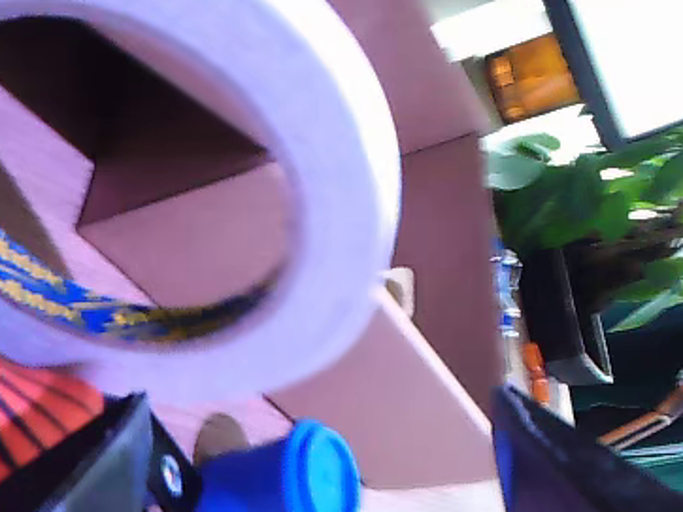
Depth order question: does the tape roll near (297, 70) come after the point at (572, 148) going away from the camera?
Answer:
no
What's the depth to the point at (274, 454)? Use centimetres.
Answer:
25.1 cm
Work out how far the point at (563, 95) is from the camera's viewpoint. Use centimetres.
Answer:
66.9 cm
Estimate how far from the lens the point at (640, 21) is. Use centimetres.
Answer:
54.7 cm
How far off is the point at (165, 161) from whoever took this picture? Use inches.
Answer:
9.5 in
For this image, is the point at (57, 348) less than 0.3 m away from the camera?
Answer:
yes
